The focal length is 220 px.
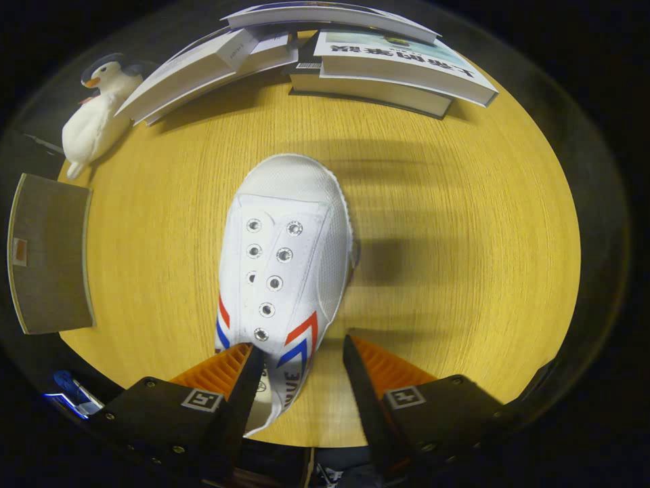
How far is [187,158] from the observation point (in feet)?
0.64

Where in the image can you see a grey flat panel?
(49, 254)

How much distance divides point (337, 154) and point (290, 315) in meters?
0.15

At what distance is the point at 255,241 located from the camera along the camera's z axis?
127mm

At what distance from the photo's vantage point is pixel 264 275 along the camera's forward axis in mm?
124

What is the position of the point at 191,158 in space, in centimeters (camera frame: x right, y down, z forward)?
(-14.1, -10.8, 19.3)

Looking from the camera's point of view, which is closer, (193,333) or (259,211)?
(259,211)

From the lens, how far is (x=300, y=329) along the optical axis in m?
0.12

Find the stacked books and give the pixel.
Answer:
(391, 64)

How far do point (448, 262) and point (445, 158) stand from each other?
0.367 feet

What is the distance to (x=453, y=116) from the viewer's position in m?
0.18

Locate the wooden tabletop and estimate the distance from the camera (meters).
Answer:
(459,237), 0.167 meters

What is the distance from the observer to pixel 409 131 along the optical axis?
181mm

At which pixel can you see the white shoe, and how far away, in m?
(283, 271), 0.123 m

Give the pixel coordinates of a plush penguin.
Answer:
(97, 115)

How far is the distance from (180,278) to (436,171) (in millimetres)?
264

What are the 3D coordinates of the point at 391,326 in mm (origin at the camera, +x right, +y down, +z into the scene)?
(55, 74, 161)

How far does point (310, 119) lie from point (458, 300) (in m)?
0.23

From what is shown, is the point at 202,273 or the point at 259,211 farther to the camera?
the point at 202,273

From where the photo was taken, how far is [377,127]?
183 millimetres

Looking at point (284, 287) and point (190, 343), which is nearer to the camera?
point (284, 287)

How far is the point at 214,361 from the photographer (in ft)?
0.32
